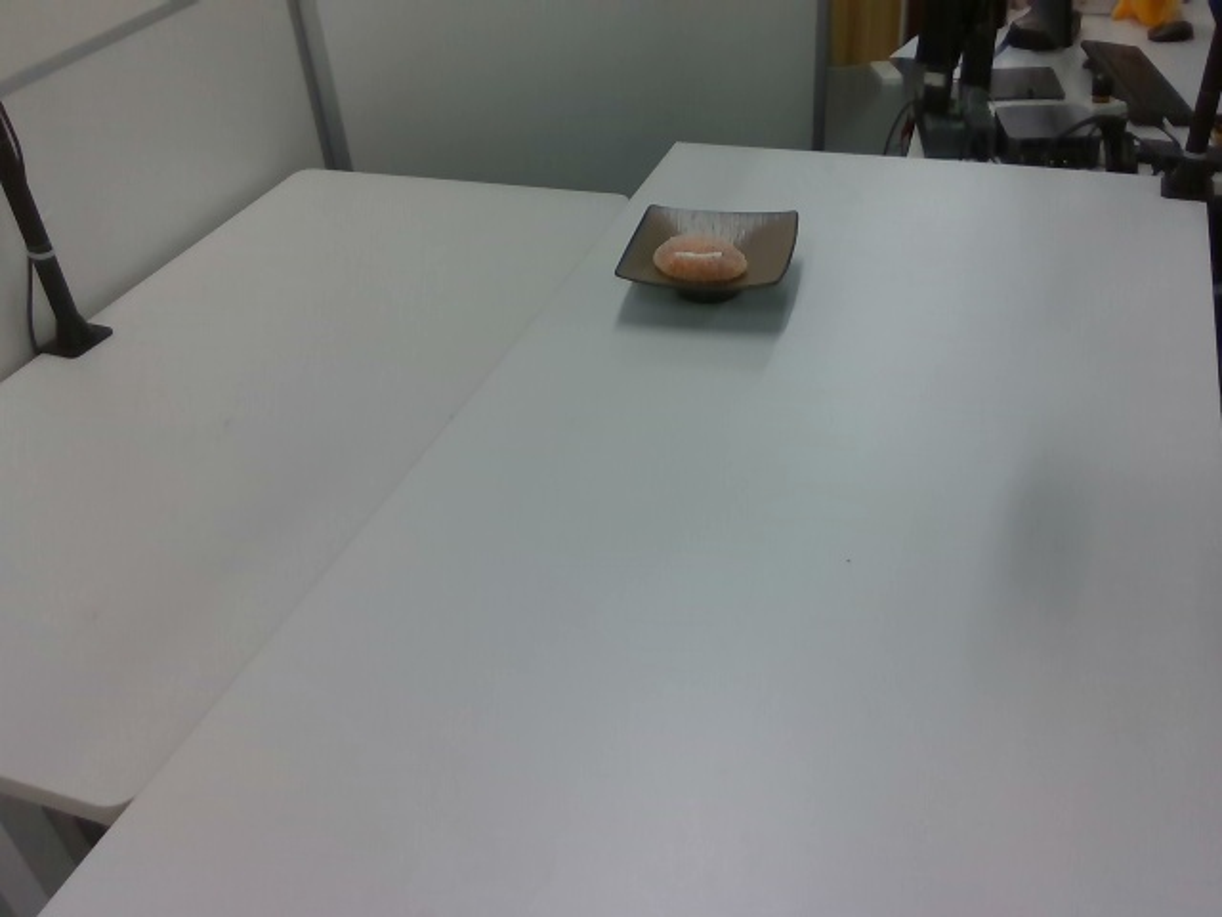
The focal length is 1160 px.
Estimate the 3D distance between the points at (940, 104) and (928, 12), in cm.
7.9
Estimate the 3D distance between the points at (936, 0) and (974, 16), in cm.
4.8
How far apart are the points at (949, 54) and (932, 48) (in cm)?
2.7
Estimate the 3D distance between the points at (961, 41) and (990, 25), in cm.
7.3
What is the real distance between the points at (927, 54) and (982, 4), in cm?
6.3
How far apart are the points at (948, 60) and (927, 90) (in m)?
0.038
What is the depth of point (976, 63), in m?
1.051
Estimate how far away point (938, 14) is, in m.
0.937
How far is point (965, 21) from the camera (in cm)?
96.8
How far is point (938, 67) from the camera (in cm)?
95.6
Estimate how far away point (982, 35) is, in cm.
103.7
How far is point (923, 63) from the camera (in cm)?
96.0
